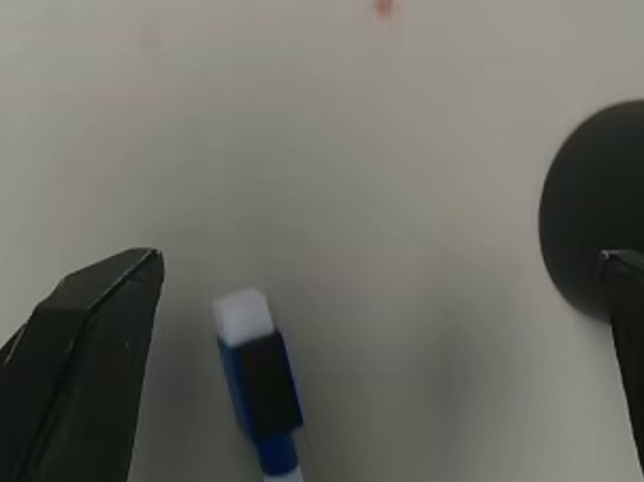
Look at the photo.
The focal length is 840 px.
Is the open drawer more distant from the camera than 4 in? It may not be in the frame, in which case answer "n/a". n/a
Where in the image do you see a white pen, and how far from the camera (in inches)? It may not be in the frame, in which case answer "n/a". [261, 404], 7 in
